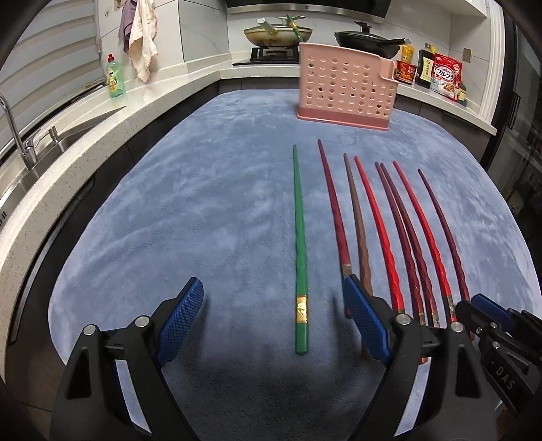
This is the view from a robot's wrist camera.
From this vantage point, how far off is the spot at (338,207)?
19.1 cm

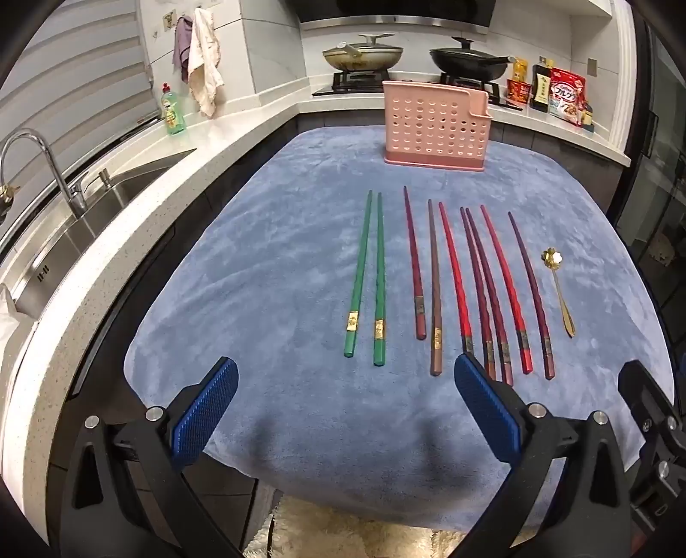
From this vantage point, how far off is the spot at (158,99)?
66.9 cm

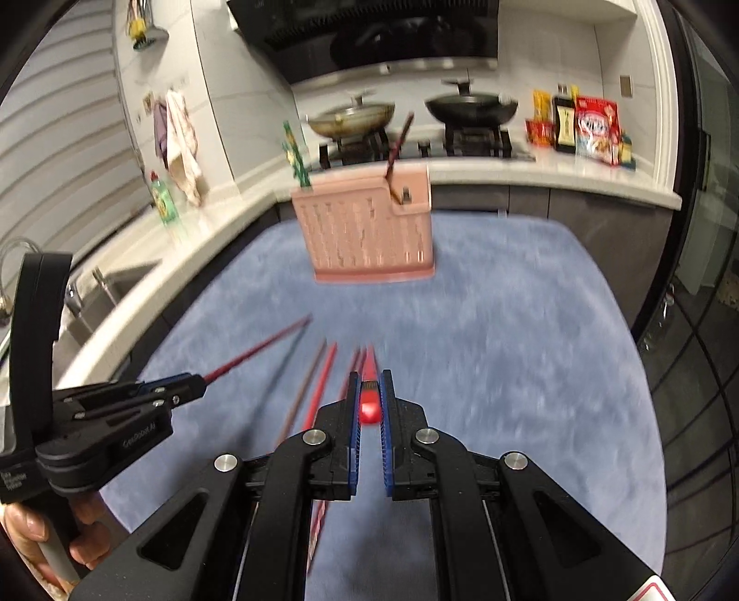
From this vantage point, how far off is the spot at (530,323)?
30.4 cm

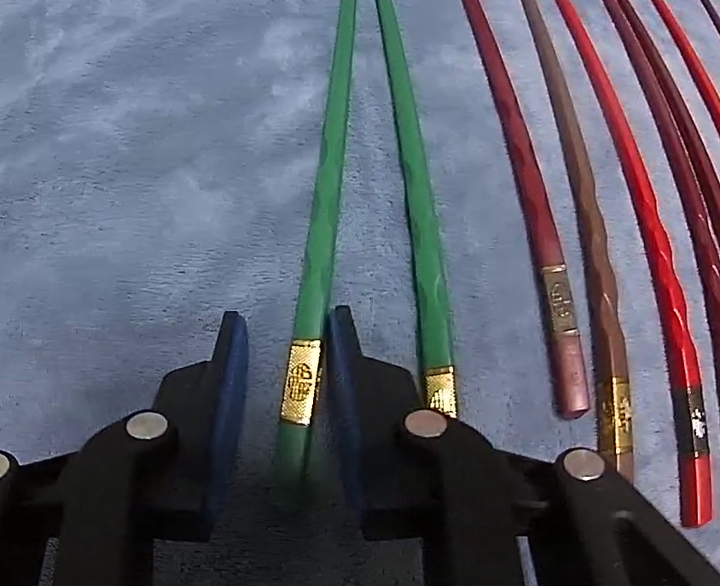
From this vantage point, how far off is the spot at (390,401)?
9.4 cm

